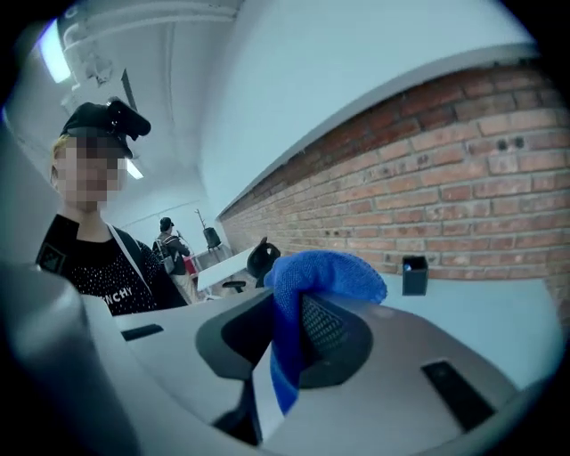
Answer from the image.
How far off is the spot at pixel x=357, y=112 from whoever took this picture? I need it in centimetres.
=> 35.8cm, roughly.
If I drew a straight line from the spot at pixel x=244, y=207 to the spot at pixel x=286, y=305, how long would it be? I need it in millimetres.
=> 1679mm or so.
